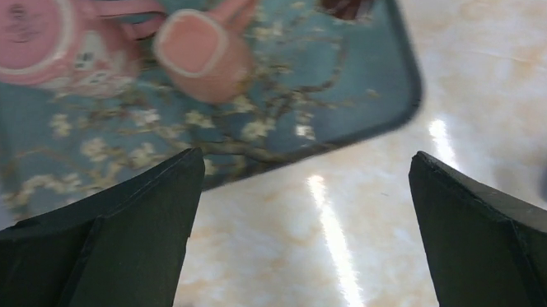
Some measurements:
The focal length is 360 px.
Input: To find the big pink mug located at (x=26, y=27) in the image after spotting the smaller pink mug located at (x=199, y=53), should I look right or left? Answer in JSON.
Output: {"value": "left"}
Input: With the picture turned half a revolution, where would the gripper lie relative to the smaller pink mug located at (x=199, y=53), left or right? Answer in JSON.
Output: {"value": "left"}
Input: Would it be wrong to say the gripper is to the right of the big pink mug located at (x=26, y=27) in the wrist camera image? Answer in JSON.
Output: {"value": "no"}
